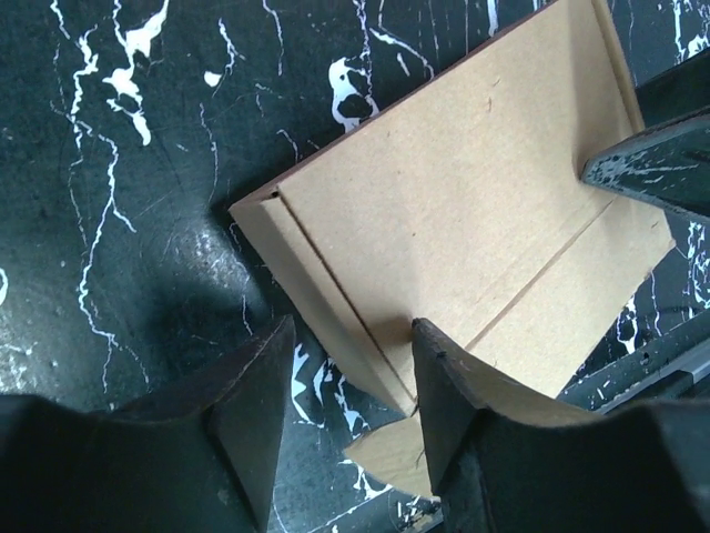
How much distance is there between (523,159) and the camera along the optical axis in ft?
0.567

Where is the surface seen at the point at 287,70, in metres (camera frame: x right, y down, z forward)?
(-0.029, -0.083, 0.179)

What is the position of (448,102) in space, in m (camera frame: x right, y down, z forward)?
(0.033, -0.060, 0.154)

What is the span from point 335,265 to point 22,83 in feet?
0.382

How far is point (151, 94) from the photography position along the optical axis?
0.155m

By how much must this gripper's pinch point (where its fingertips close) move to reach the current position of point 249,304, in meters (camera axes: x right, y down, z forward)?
(-0.042, -0.005, 0.026)

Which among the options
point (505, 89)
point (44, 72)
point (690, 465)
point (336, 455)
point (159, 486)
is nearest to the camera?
point (690, 465)

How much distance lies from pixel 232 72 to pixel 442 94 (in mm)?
82

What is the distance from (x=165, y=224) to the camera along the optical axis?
159 mm

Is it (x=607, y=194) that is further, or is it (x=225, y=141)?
(x=607, y=194)

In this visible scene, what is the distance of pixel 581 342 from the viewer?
0.641 feet

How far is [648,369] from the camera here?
1.139ft

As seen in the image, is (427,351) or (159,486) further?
(427,351)

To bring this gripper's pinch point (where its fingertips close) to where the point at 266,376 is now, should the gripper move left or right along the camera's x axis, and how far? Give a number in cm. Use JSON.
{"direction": "left", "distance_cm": 2.0}

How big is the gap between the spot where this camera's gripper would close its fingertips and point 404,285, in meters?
0.023

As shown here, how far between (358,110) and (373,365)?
116 mm

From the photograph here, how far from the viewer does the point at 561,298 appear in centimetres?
18.7

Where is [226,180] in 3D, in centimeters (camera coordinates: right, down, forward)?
(-5.1, -3.5, 16.9)

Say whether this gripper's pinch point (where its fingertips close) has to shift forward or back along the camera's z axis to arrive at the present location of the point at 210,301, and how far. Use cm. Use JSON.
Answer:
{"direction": "forward", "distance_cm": 1.8}

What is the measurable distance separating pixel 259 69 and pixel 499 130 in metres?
0.098

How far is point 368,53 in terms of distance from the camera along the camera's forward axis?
0.196m

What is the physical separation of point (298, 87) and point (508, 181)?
9.5 centimetres

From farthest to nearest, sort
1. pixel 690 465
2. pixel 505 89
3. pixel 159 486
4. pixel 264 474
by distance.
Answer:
pixel 505 89
pixel 264 474
pixel 159 486
pixel 690 465

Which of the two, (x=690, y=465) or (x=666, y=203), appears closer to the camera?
(x=690, y=465)

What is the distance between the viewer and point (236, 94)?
0.169 meters

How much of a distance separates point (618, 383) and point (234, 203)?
1.035ft

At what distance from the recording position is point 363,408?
0.664ft
